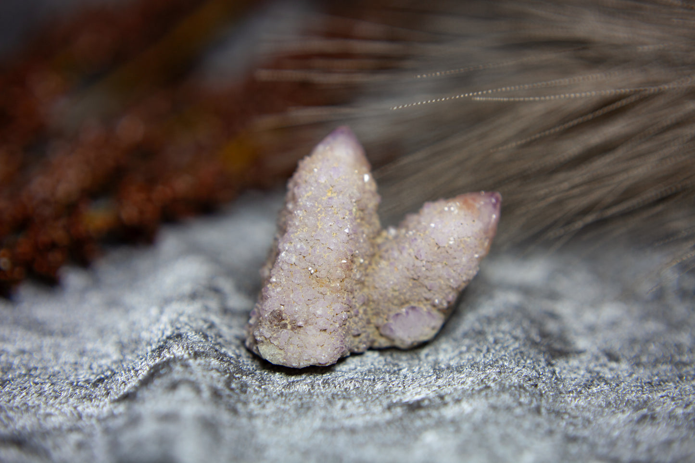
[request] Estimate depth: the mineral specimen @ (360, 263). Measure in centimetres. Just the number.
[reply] 7.8
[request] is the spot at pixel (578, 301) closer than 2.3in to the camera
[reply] No.
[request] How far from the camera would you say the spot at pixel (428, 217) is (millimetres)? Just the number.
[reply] 79
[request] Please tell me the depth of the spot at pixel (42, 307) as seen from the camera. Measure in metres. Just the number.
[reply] 0.095
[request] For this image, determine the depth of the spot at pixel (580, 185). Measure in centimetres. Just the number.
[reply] 9.6
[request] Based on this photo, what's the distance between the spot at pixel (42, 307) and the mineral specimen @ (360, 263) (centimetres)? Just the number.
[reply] 6.0
